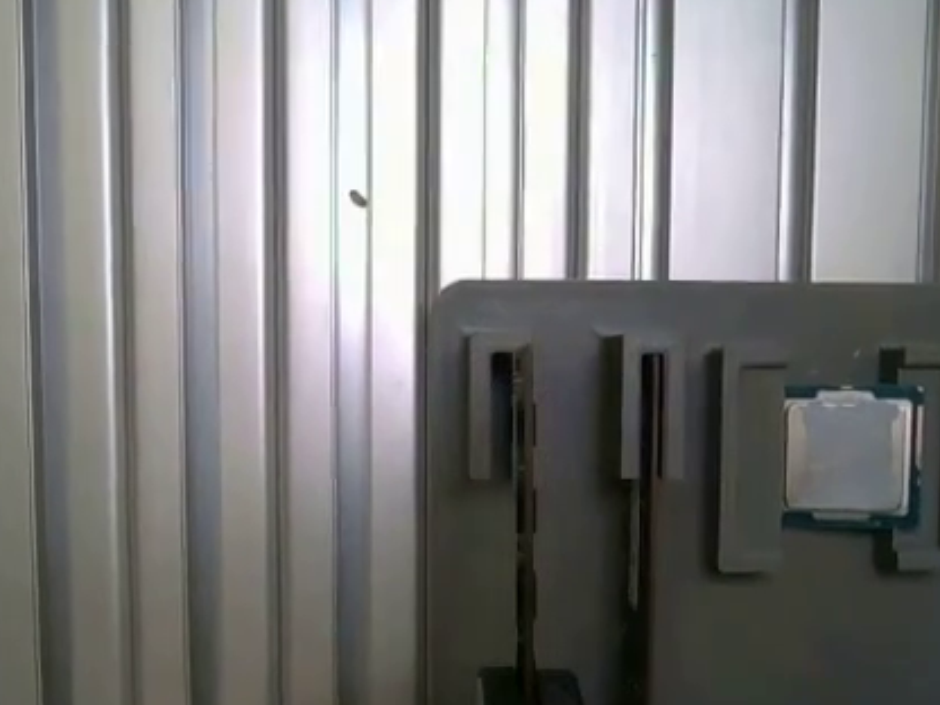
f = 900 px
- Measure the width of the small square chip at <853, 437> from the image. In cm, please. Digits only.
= 3.3
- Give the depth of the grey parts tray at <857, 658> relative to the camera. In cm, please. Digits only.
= 24.1
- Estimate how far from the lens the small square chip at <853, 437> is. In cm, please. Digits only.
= 22.7
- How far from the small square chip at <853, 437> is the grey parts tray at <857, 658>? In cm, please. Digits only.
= 6.2
